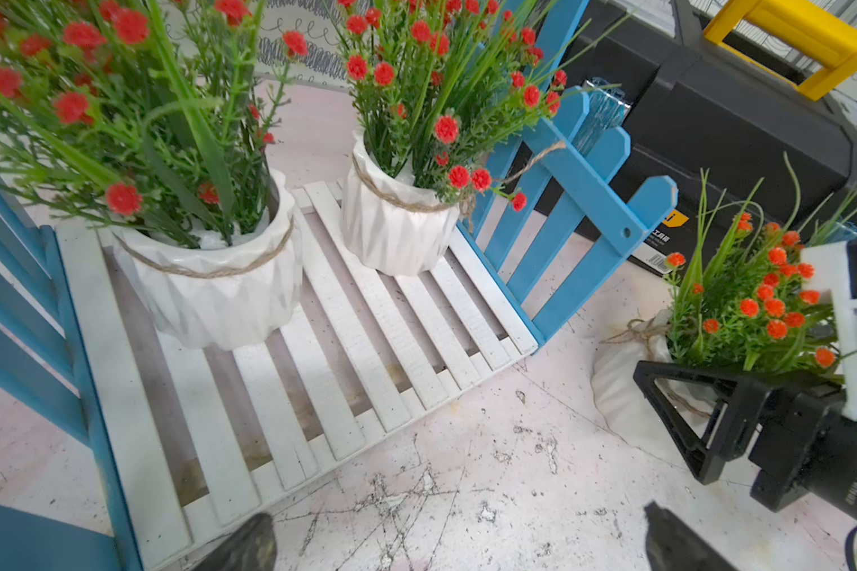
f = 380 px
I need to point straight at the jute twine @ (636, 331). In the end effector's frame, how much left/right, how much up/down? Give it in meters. 0.141 meters to the right / 0.059 meters down.
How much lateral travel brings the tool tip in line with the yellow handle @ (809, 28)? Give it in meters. 0.285 meters to the right.
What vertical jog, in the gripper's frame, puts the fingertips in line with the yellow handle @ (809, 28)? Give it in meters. 0.148 meters up.
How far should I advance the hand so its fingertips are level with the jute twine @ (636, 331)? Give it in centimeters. About 20.8 centimeters.
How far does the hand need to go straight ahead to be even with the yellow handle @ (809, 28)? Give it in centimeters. About 31.4 centimeters.
